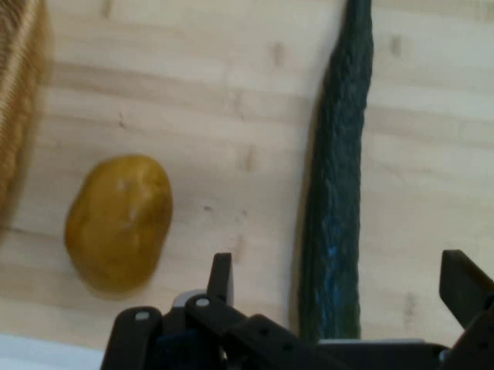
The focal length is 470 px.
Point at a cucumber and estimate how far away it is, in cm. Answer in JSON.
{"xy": [328, 284], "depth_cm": 29.0}
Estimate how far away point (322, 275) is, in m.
0.291
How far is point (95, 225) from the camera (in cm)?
28.3
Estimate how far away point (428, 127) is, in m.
0.361
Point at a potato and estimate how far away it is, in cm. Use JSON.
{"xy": [119, 217], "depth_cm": 28.5}
